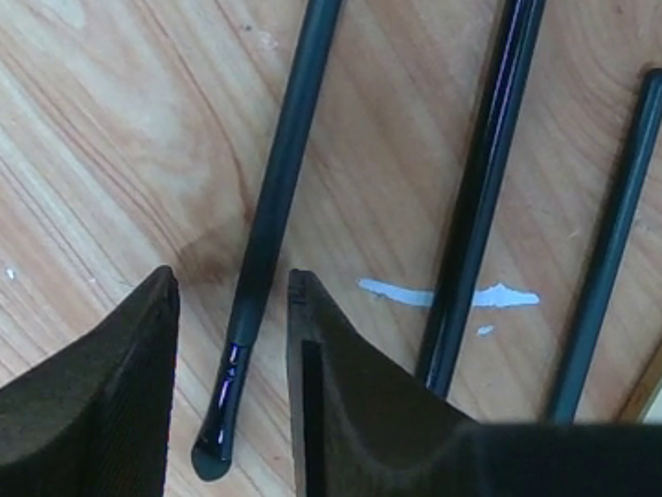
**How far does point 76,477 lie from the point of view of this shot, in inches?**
The camera is 2.5 inches from point 76,477.

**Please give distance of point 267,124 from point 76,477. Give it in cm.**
Roughly 8.6 centimetres in a straight line.

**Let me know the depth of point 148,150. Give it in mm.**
Roughly 142 millimetres from the viewpoint.

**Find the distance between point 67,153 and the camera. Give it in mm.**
Maybe 142 millimetres.

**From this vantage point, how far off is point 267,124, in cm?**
About 13.9 centimetres.

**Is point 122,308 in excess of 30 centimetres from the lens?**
no

